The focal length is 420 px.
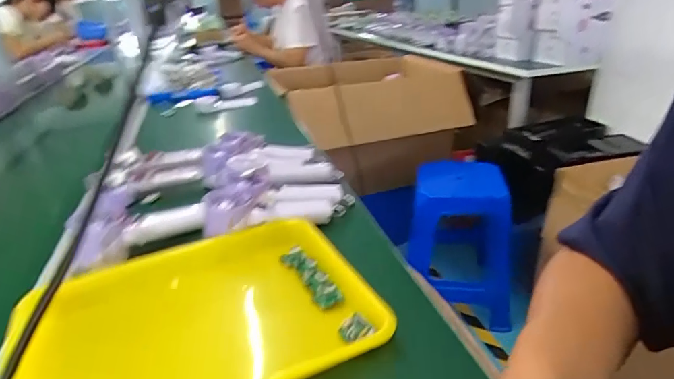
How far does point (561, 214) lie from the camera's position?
45.57 inches

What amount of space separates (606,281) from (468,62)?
1449 millimetres

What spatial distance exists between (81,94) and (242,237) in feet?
6.26

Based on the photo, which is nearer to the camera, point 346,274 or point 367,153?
point 346,274

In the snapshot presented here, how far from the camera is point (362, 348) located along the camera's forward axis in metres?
0.38

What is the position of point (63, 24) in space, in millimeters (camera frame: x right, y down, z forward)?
(-1507, -907, 2329)

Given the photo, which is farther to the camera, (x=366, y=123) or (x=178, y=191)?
(x=366, y=123)

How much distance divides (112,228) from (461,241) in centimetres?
131.8

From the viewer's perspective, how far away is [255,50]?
80.97 inches

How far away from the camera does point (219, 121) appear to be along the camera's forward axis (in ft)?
3.81

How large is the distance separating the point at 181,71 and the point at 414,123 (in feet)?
3.13

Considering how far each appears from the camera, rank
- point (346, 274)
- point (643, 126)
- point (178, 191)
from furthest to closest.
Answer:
point (643, 126), point (178, 191), point (346, 274)

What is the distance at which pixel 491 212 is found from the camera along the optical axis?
1.36m

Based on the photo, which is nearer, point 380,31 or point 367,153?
point 367,153

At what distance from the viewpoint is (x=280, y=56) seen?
6.628ft

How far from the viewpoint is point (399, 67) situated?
186.2 cm

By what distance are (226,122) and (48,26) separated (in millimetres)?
1763

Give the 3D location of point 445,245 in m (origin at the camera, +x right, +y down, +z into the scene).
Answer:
(0.413, 0.212, 1.617)

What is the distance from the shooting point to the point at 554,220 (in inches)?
45.80

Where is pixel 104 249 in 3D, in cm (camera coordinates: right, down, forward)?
(-28.6, 7.3, 52.2)

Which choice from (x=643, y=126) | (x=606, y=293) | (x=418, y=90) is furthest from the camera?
(x=418, y=90)

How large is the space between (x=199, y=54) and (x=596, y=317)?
1.83 m

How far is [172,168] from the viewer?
2.470 ft
